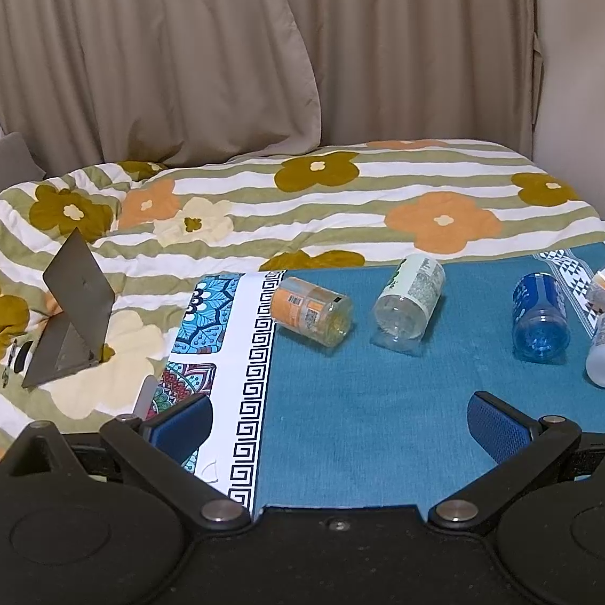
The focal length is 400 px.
Which would a tape measure from the camera show a smaller reading for, the half-open laptop or the blue cup located at (540, 317)?
The blue cup
If the half-open laptop tows the white-green label cup located at (410, 301) behind it, which way is the pair heading in the image, right or left?
Left
With only the camera's flash as light, would the orange-label cup located at (313, 311) receive more flash light than the half-open laptop?
Yes
Is the pixel column number of the half-open laptop lower than that of the image's centre column?
Yes
If the blue cup located at (540, 317) were exchanged with the orange-label cup located at (313, 311), would the blue cup located at (540, 317) have to travel rightward in the camera's view?
No
With image x growing to the right, if the target is the white-green label cup located at (410, 301) and the gripper is at the orange-label cup located at (313, 311), is the error (target x minus gripper x) positive or negative?
Positive
